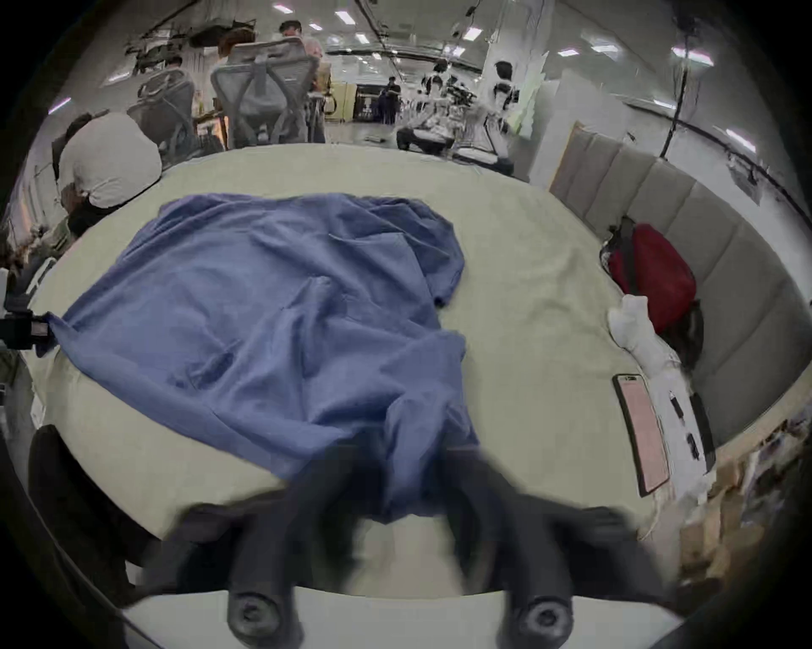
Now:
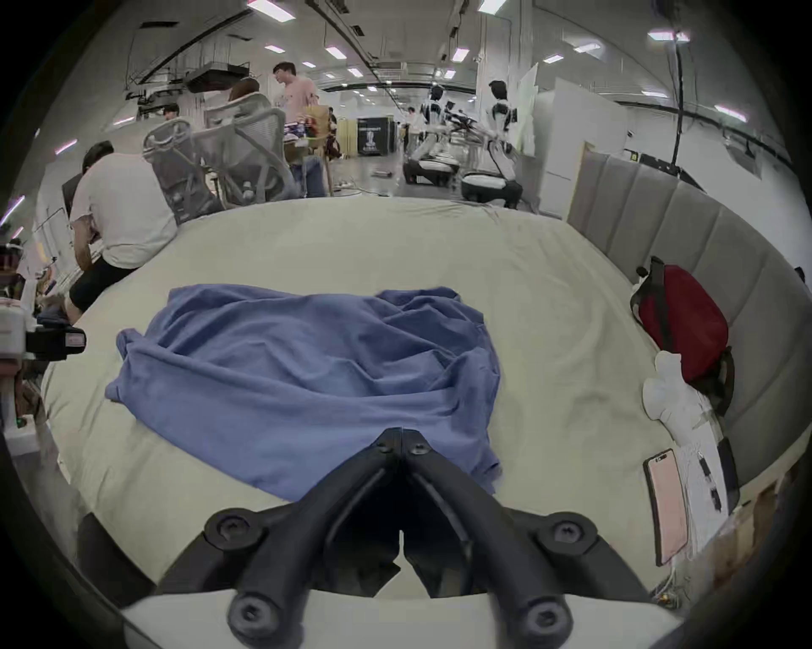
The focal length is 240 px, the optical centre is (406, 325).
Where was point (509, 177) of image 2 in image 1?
[502, 155]
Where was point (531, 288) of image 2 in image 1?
[503, 222]
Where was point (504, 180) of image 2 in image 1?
[496, 157]
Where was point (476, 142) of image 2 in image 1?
[474, 117]
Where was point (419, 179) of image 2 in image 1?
[411, 146]
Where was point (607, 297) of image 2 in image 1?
[578, 246]
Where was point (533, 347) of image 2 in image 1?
[498, 258]
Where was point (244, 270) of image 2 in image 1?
[235, 190]
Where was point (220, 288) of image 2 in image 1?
[211, 195]
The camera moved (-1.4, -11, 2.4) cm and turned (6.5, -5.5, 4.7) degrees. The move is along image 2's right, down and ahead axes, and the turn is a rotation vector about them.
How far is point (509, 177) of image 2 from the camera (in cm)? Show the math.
Match in image 1: (502, 155)
Lens distortion: too large to triangulate
Estimated depth ≈ 226.5 cm
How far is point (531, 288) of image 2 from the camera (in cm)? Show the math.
Match in image 1: (503, 222)
Lens distortion: too large to triangulate
Estimated depth ≈ 42.7 cm
